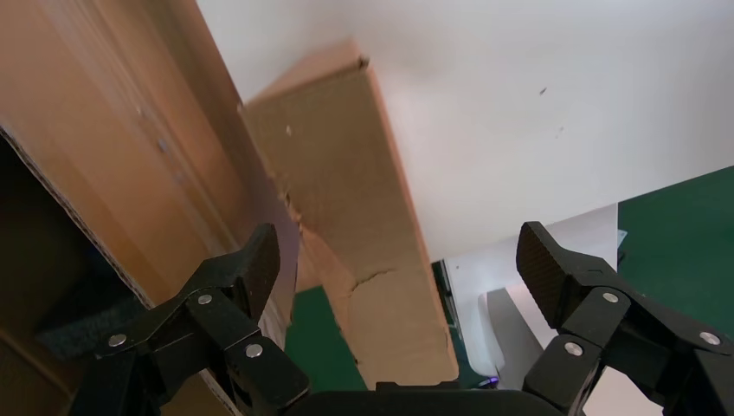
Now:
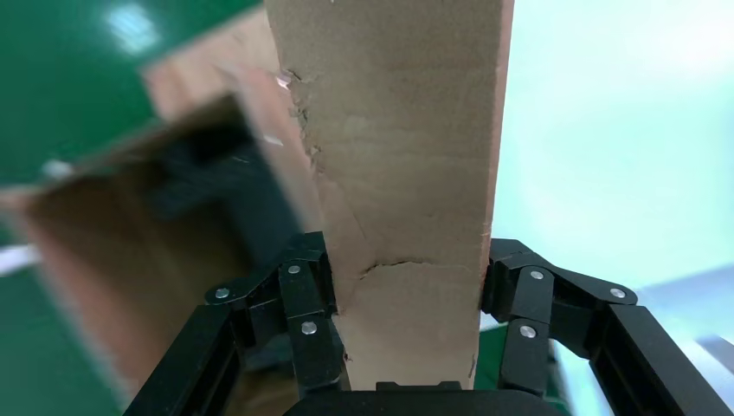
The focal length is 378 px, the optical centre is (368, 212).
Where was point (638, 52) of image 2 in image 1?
out of view
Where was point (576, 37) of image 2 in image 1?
out of view
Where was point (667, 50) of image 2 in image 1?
out of view
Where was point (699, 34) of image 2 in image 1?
out of view
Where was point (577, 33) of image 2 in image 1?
out of view
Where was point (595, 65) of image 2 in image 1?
out of view
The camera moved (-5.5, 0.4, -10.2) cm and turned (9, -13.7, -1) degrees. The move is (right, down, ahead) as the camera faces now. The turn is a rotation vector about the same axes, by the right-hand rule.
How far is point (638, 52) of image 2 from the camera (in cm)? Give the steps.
In image 1: out of view, so can't triangulate
Estimated depth ≈ 48.8 cm
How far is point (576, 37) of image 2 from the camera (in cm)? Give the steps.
In image 1: out of view, so can't triangulate
Estimated depth ≈ 49.2 cm
